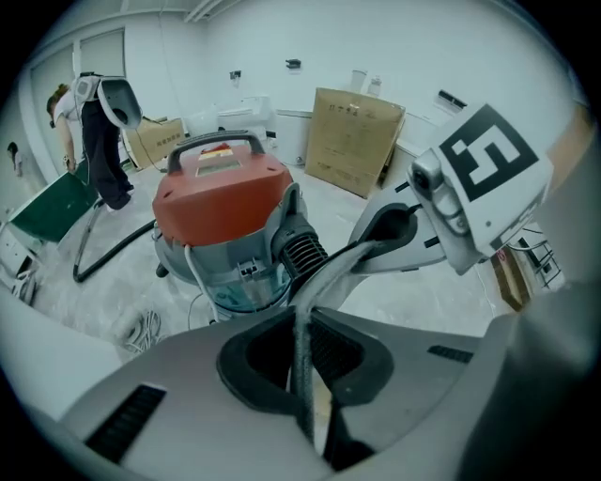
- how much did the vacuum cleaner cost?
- can't tell from a photo
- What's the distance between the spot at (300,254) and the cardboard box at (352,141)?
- 93.4 cm
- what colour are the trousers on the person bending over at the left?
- dark, navy or black
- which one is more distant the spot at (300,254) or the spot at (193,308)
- the spot at (193,308)
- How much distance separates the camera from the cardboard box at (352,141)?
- 75.3 cm
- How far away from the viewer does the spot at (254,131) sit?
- 154.7 cm
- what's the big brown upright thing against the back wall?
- a cardboard box
